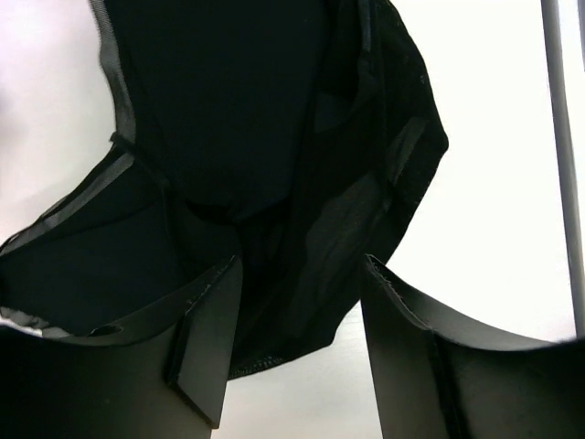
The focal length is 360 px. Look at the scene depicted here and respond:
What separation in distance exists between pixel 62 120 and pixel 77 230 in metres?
0.076

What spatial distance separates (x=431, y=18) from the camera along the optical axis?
179 mm

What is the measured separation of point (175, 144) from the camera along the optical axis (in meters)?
0.165

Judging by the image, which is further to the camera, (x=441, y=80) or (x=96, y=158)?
(x=96, y=158)

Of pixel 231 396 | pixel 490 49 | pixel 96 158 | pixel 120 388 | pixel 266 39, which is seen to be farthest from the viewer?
pixel 231 396

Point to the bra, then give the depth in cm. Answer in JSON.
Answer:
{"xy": [239, 137], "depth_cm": 16.4}

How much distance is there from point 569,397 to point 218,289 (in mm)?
90

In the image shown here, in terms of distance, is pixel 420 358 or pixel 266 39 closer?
pixel 420 358

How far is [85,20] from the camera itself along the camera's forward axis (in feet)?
0.640

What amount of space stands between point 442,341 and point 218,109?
0.136 meters

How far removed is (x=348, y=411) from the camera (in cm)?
23.8

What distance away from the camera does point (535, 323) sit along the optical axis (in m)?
0.211

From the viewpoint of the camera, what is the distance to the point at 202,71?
0.159 m

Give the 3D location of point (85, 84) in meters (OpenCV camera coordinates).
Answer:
(-0.122, -0.078, 0.203)

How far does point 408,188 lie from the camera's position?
19.4 centimetres

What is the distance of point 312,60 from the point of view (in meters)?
0.159

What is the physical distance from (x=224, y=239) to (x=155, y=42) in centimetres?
9.3

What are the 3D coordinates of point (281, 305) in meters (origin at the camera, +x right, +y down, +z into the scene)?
(-0.009, 0.048, 0.204)
